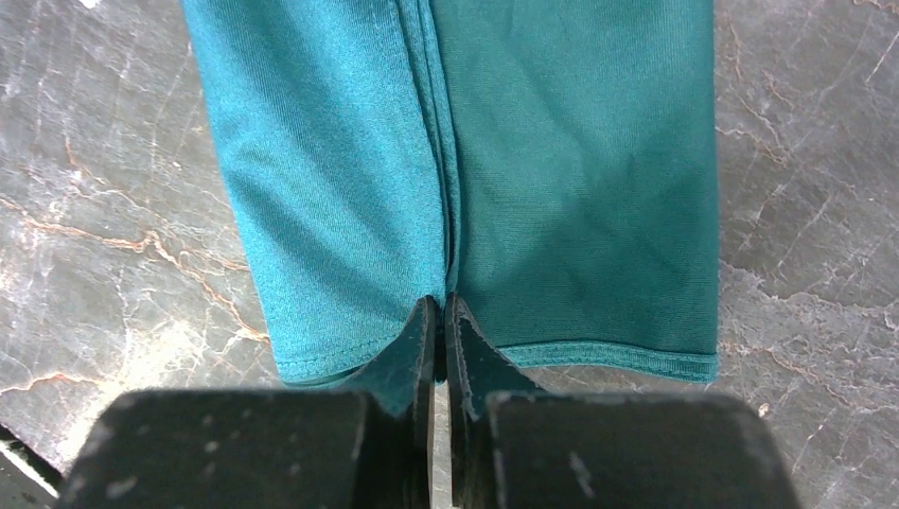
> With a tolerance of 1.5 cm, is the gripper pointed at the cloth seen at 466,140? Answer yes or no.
no
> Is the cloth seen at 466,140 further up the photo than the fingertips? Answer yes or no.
Yes.
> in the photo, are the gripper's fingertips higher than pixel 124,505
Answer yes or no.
Yes.
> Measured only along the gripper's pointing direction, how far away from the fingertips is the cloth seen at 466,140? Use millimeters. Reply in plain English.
The axial distance from the jaws to the cloth seen at 466,140 is 40 mm.
